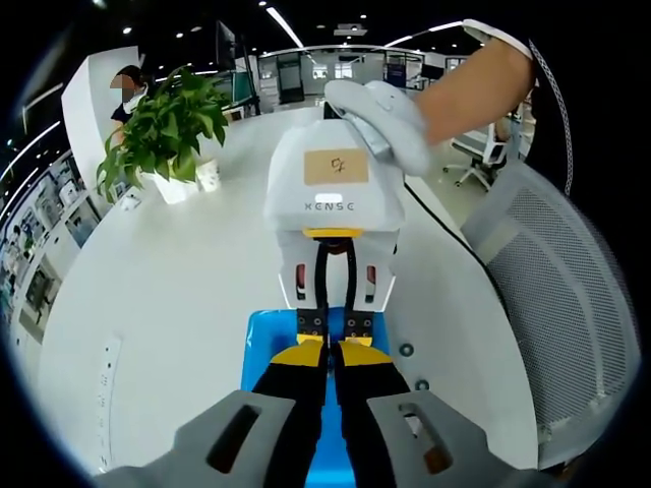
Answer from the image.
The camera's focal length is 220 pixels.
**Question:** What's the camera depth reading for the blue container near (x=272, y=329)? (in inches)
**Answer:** The camera is 7.9 inches from the blue container near (x=272, y=329).

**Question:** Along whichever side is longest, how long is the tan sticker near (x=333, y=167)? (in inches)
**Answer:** About 1.0 inches, I think.

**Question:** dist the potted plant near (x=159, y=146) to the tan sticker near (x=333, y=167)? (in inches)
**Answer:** Around 19.0 inches.

